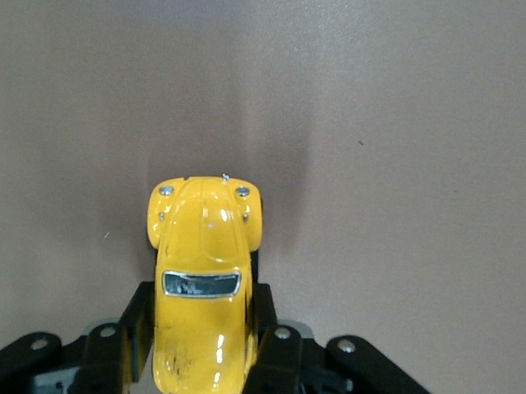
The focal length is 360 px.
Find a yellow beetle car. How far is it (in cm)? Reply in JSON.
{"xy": [202, 282], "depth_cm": 13.0}
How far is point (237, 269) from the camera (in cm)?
13.2
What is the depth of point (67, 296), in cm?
16.7
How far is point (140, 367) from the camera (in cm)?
12.7
